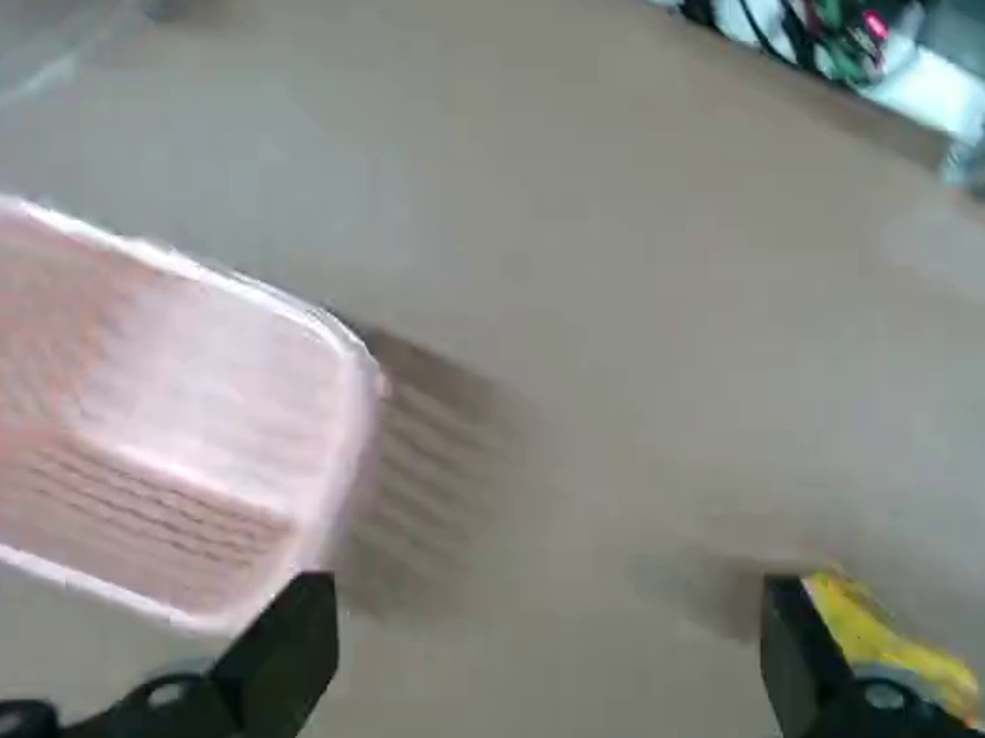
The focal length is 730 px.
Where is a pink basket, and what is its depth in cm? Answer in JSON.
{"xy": [184, 413], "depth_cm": 57.5}
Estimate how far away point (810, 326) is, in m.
0.607
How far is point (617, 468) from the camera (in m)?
0.598
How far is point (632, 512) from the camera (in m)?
0.599
